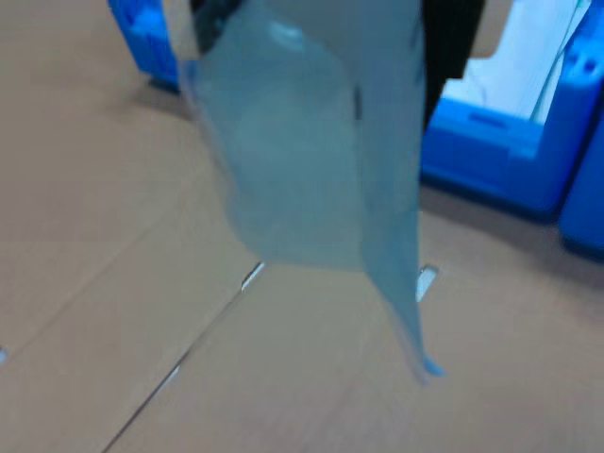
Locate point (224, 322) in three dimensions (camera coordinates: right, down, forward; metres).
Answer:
(-0.042, 0.050, 0.302)

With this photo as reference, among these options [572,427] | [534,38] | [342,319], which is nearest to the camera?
[572,427]

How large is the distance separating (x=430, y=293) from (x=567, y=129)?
10.5 centimetres

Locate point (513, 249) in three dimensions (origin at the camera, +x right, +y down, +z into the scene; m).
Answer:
(0.117, 0.014, 0.328)

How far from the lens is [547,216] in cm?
34.4

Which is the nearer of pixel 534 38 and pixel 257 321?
pixel 257 321

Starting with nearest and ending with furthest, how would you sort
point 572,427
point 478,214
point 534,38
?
1. point 572,427
2. point 478,214
3. point 534,38

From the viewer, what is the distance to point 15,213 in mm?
360

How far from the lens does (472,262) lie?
323mm

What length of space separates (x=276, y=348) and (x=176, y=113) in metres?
0.213

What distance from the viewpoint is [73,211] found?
14.17 inches

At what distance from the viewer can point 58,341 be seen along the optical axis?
29.6 centimetres

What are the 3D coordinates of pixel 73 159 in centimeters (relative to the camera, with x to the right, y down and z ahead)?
(-15.5, -4.4, 39.4)

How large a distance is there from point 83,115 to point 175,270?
0.172 m

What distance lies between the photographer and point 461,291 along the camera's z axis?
1.018ft

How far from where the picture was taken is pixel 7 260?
334 mm

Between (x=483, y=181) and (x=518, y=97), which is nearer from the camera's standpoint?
(x=483, y=181)

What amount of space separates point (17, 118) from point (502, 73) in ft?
1.133

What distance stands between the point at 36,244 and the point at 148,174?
81mm

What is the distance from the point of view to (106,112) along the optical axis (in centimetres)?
43.1

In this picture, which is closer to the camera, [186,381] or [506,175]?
[186,381]

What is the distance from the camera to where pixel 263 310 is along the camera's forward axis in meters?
0.306

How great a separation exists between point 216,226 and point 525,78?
0.745 ft
